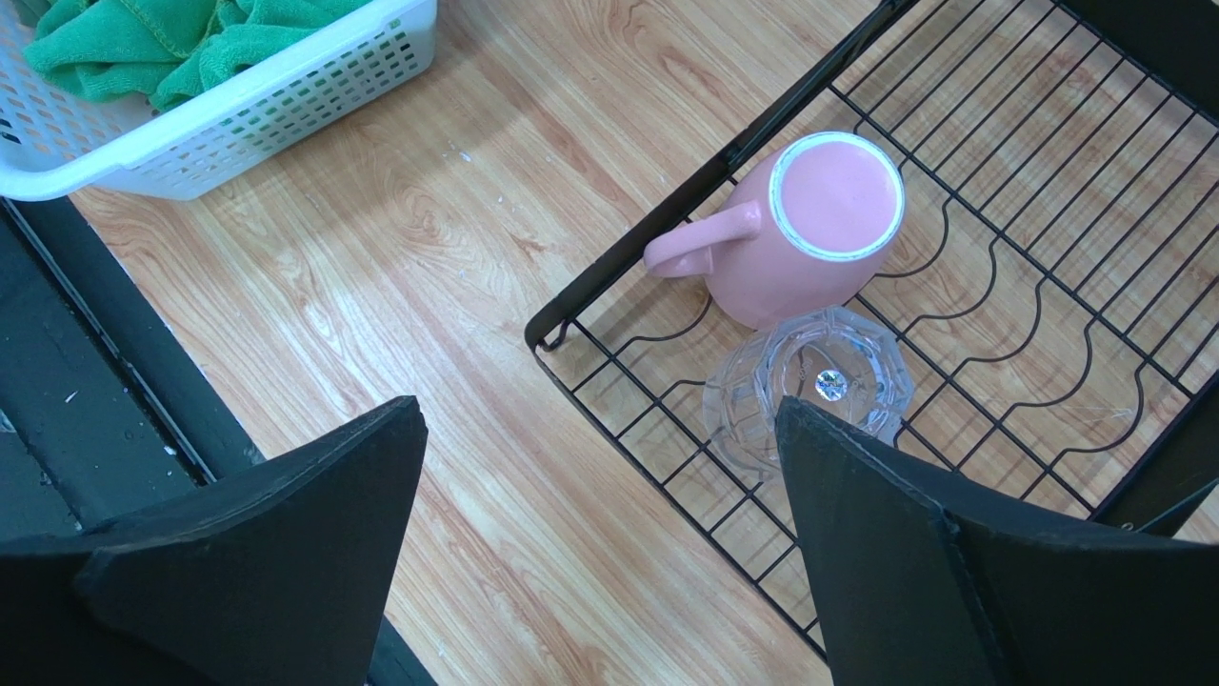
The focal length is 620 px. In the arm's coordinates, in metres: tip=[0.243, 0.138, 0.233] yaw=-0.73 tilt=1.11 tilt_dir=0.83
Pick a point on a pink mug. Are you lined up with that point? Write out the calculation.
Pink mug: at (816, 230)
Going straight down, the gripper lands at: (592, 452)
Error right in the picture ≈ 0.092 m
Error up in the picture ≈ 0.085 m
Picture right, in the arm's axes = (cos(yaw), sin(yaw)) = (cos(-0.73), sin(-0.73)) = (0.745, -0.667)
Picture up, in the arm's axes = (-sin(yaw), cos(yaw)) = (0.667, 0.745)
Move = error right × picture right + error up × picture up = 0.092 × (0.745, -0.667) + 0.085 × (0.667, 0.745) = (0.125, 0.002) m
Target = tip + move = (0.243, 0.138) + (0.125, 0.002) = (0.368, 0.140) m
Length of the move = √(0.125² + 0.002²) = 0.125 m
Lined up (within 0.02 m)? 0.125 ≥ 0.02, so no
